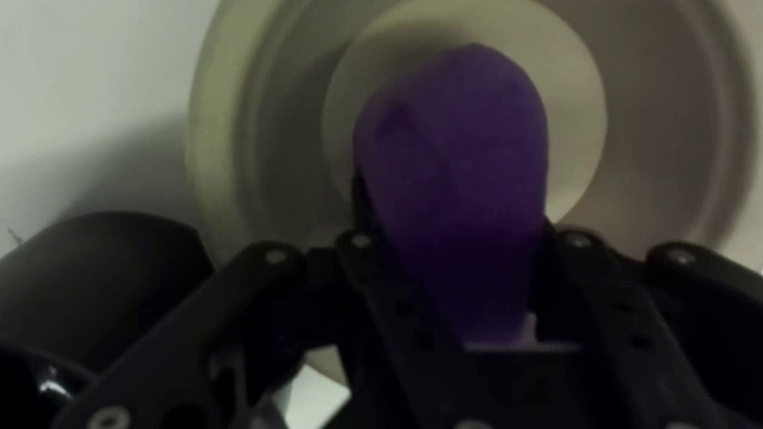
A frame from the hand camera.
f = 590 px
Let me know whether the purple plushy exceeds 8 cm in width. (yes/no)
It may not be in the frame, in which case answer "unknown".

No.

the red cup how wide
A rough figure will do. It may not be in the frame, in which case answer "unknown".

unknown

